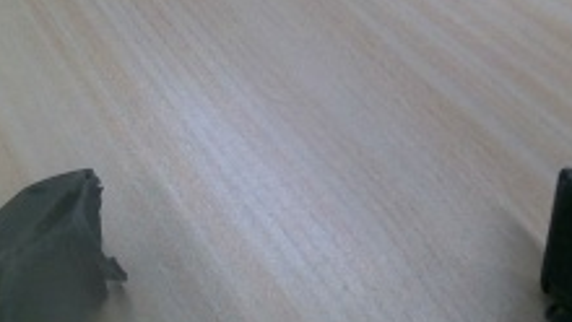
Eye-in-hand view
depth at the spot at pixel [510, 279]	10 centimeters
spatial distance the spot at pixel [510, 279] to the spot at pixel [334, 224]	3 centimeters
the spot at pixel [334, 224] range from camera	11 centimeters
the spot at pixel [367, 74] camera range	13 centimeters
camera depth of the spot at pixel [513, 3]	14 centimeters
